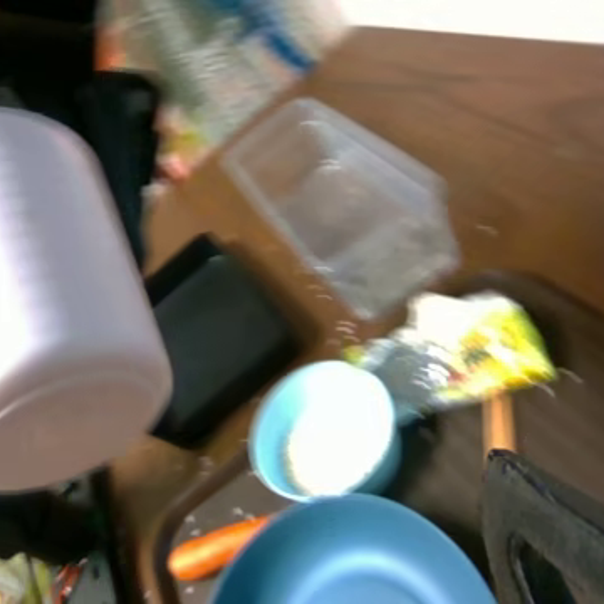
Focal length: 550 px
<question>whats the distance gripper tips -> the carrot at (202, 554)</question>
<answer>39 centimeters</answer>
